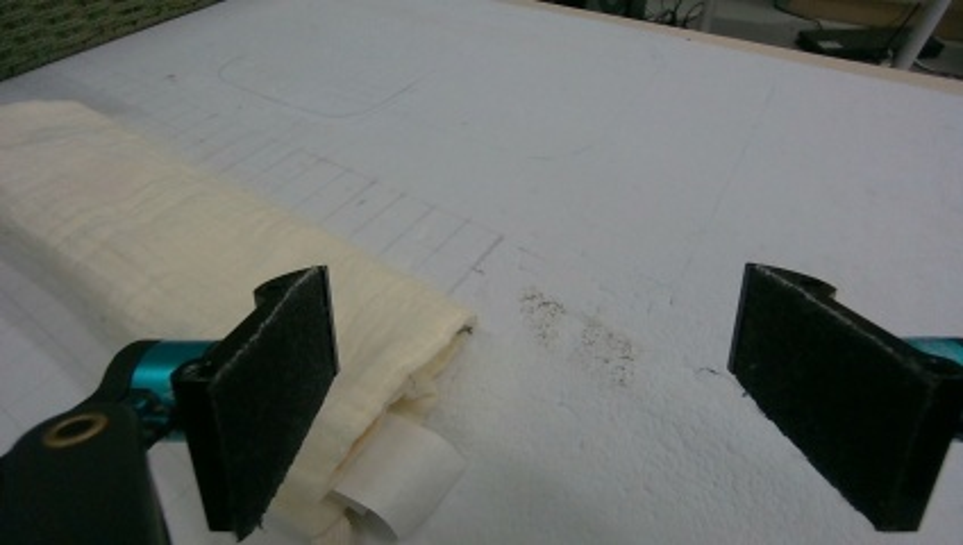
- Can you tell whether the white tag is broader than 4 centimeters? (yes/no)
- no
- What distance is the white tag from the camera at, in cm? No need to be exact.
- 15 centimeters or so.
